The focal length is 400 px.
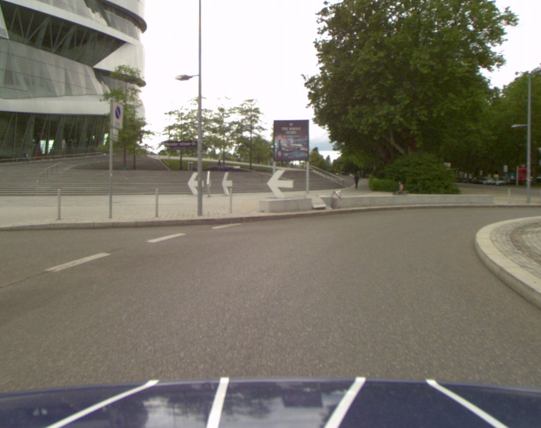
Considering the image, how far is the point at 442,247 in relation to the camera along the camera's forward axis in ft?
34.4

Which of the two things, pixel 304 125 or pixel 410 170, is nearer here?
pixel 304 125

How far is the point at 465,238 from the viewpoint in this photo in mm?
12097

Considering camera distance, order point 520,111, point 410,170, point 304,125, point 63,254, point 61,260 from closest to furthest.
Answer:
point 61,260, point 63,254, point 304,125, point 410,170, point 520,111

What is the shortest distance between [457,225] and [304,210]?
18.9ft

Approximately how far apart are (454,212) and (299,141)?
16.1m

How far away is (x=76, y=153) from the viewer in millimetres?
65432

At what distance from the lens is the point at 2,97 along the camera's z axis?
165ft

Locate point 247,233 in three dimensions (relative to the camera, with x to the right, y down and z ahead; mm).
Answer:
(-733, 558, 12110)

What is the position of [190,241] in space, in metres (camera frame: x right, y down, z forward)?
(-2.05, 0.68, 10.09)

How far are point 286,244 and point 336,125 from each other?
36512mm

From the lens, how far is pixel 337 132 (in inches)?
1790

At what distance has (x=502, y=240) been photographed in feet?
34.8

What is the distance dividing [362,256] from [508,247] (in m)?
3.36

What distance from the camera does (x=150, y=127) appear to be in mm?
52195

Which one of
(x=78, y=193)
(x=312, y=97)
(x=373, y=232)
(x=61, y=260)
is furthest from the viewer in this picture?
(x=312, y=97)

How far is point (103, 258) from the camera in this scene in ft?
26.0

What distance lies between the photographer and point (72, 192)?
29481 mm

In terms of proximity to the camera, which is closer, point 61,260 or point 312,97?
point 61,260

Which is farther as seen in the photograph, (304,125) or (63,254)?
(304,125)

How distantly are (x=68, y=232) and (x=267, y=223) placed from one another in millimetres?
6768

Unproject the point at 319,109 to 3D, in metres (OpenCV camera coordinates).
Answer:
(5.13, -11.25, 43.08)

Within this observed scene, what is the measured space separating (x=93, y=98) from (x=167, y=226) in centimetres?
6599
